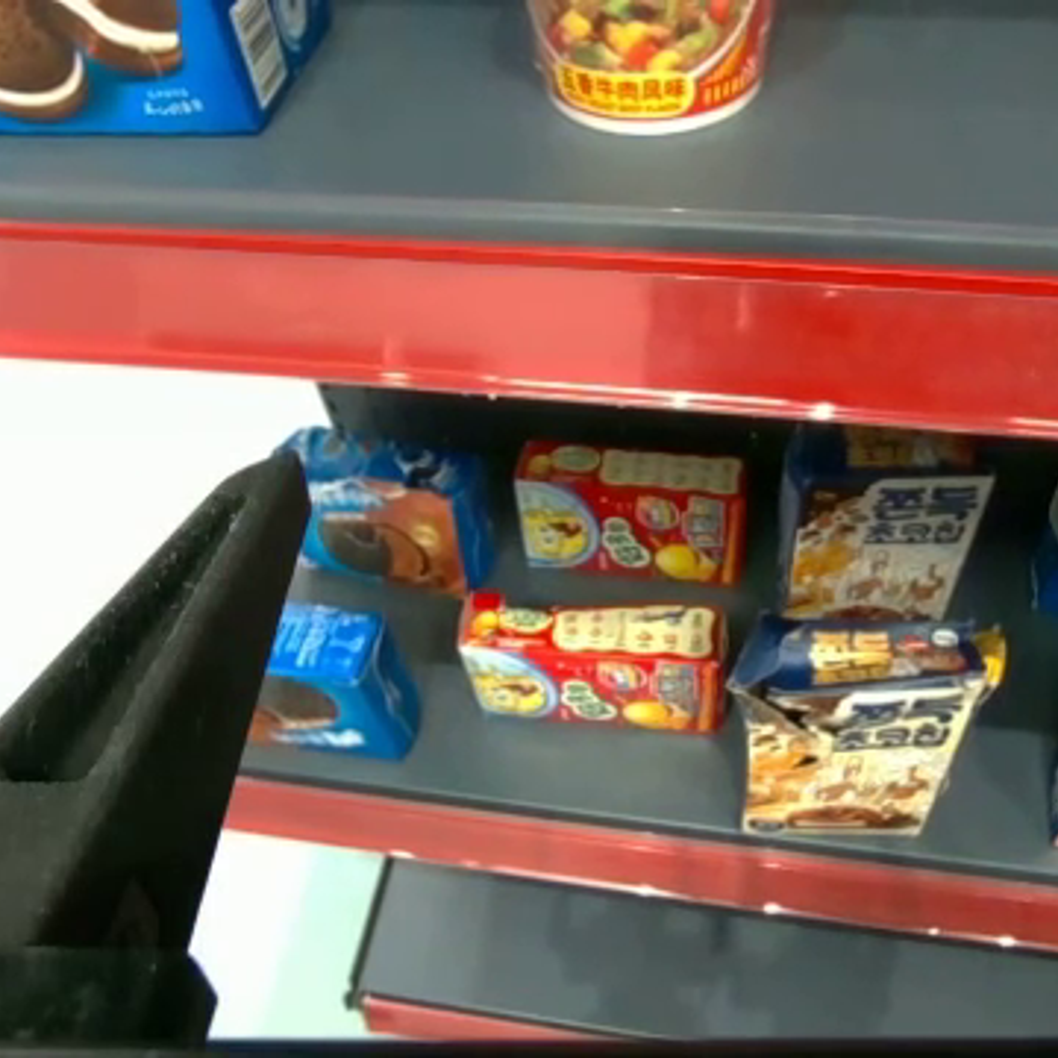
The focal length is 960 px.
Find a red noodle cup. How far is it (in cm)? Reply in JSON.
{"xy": [648, 60], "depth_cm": 24.7}
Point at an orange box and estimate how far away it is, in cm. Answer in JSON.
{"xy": [568, 662], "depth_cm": 53.2}
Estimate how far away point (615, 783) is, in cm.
56.1
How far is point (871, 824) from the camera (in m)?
0.520
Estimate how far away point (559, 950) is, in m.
0.827
